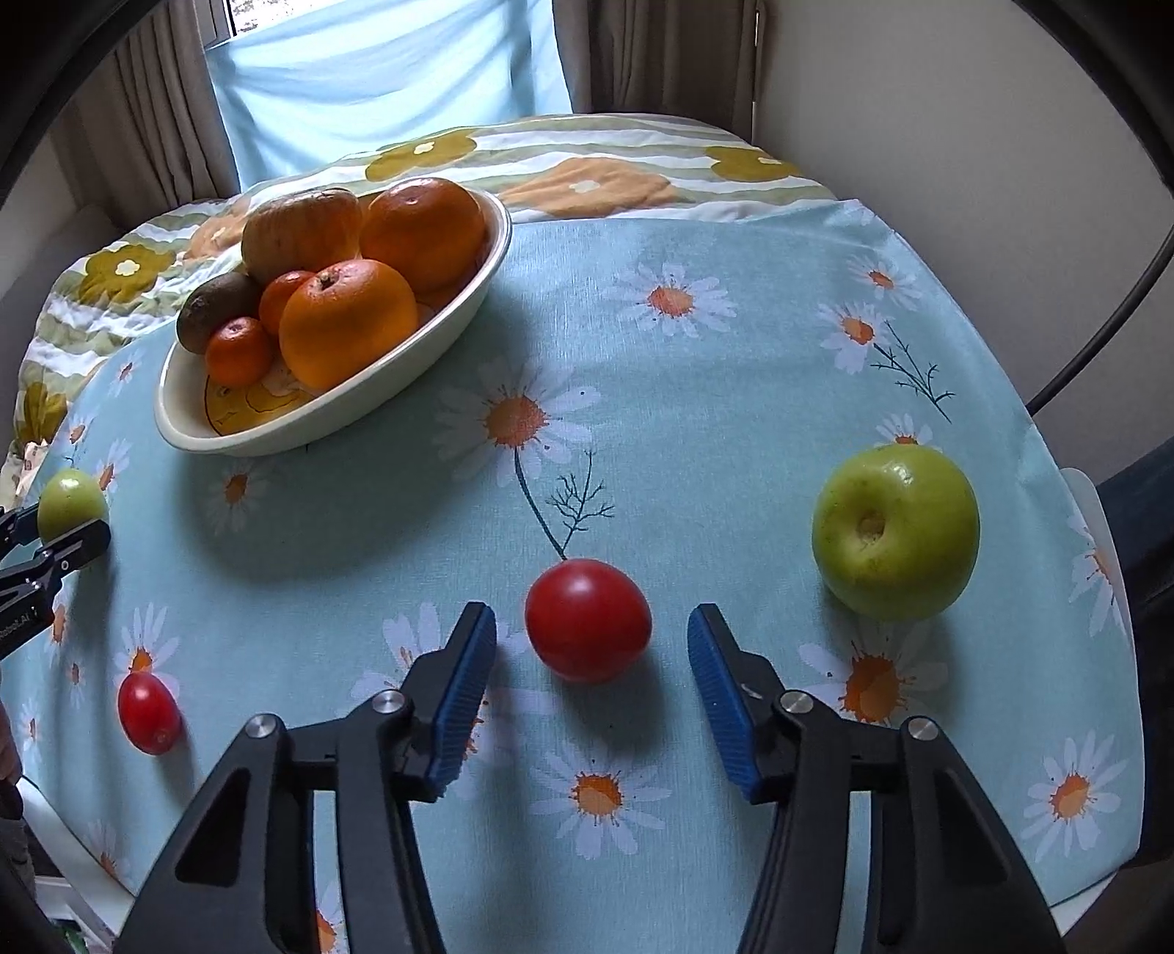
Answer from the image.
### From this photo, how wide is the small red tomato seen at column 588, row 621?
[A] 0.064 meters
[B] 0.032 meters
B

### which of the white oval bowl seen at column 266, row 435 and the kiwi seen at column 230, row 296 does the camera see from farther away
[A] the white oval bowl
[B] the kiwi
B

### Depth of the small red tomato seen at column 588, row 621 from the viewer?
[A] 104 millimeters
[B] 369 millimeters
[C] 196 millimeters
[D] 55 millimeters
A

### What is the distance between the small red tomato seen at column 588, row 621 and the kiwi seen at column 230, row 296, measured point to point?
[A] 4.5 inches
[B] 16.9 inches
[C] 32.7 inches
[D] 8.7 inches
D

